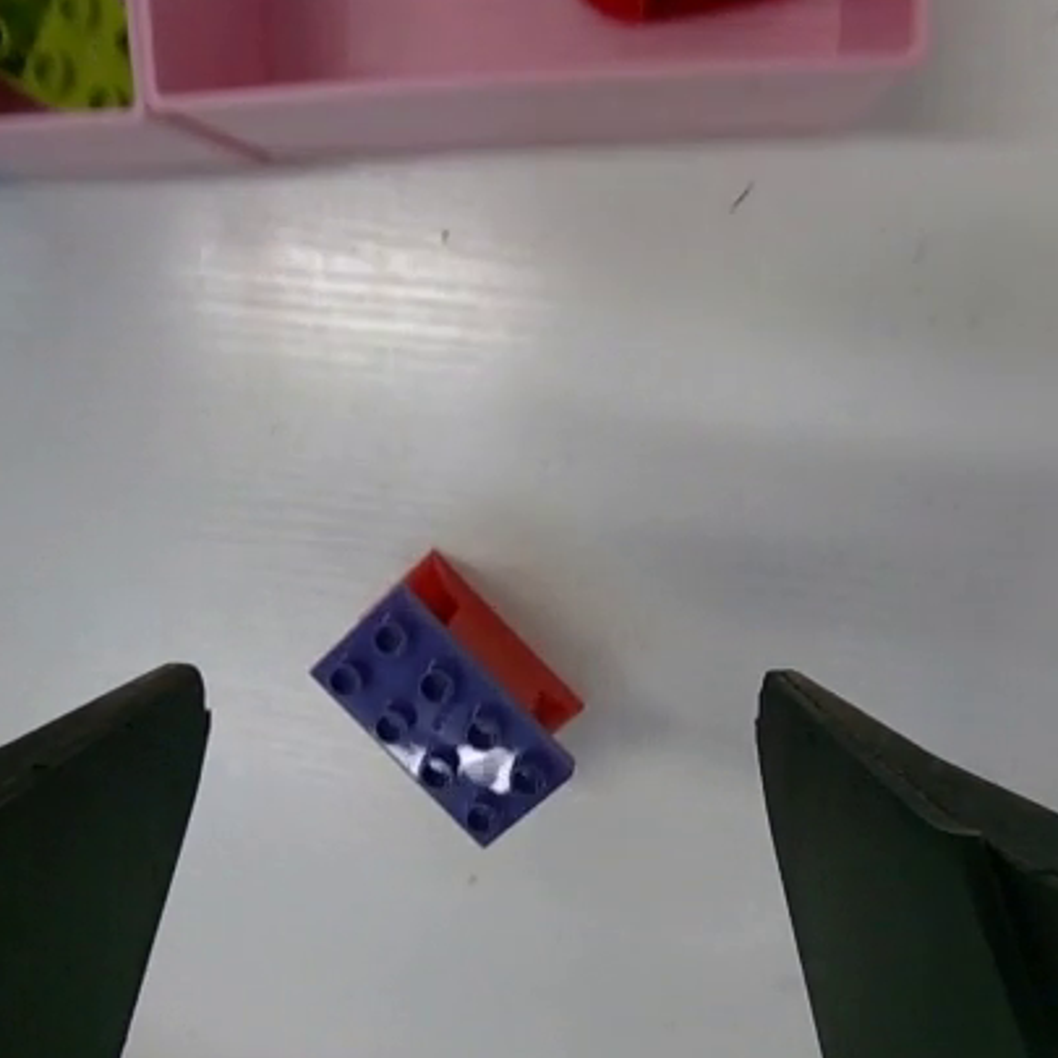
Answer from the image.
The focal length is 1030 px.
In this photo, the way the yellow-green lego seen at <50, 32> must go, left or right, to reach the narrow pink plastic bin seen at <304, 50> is right.
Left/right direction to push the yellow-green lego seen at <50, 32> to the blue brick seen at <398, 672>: right.
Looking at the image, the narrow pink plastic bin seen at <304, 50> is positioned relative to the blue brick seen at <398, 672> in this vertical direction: up.
